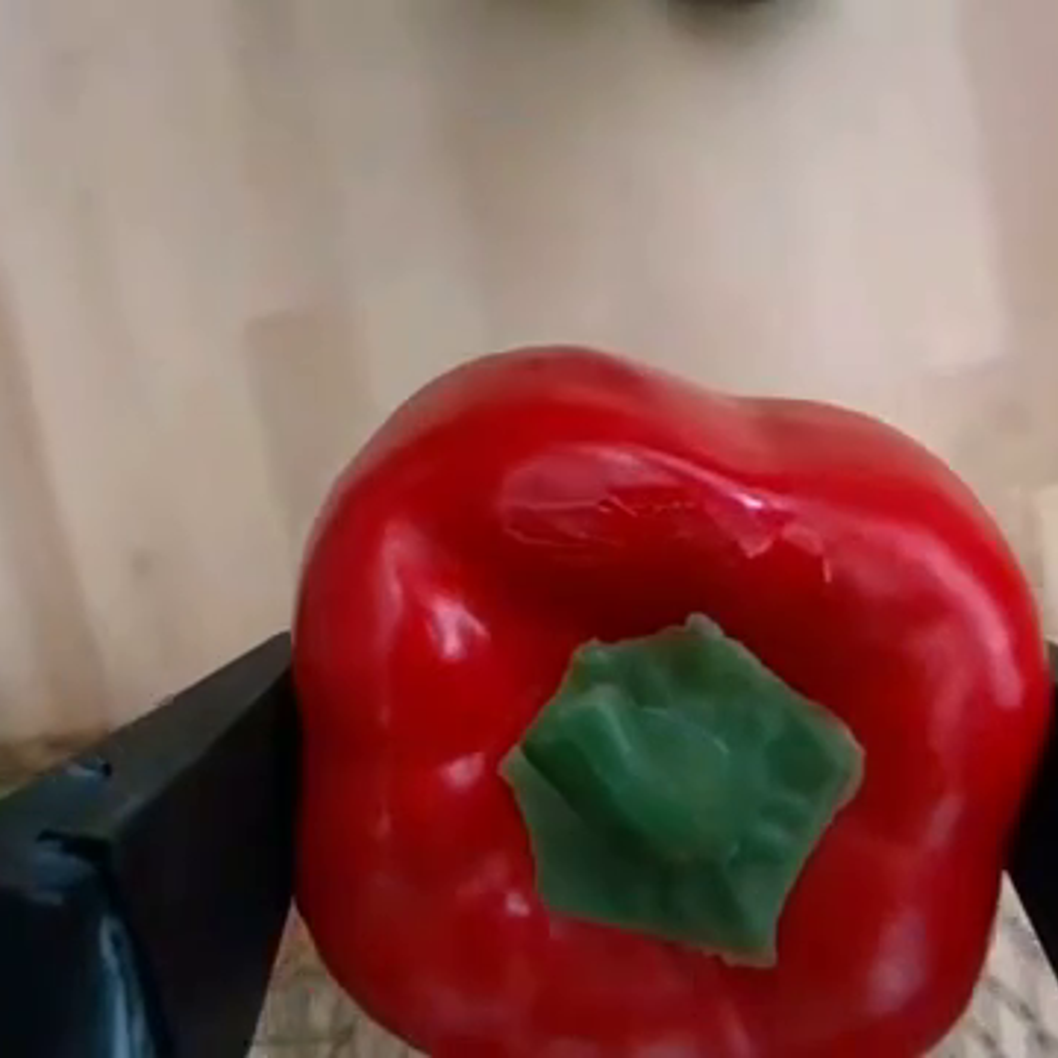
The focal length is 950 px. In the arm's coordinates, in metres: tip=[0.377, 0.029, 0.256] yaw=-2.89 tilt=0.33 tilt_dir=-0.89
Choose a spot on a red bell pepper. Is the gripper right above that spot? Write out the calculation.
Red bell pepper: pixel (668, 706)
Where the gripper would land: (639, 689)
Gap right in the picture ≈ 0.004 m
Gap up in the picture ≈ 0.005 m
Picture right, in the arm's axes = (cos(yaw), sin(yaw)) = (cos(-2.89), sin(-2.89)) = (-0.969, -0.249)
Picture up, in the arm's axes = (-sin(yaw), cos(yaw)) = (0.249, -0.969)
Move = gap right × picture right + gap up × picture up = 0.004 × (-0.969, -0.249) + 0.005 × (0.249, -0.969) = (-0.003, -0.006) m
Target = tip + move = (0.377, 0.029) + (-0.003, -0.006) = (0.374, 0.023) m
Length of the move = √((-0.003)² + (-0.006)²) = 0.007 m
Lined up (within 0.02 m)? 0.007 < 0.02, so yes
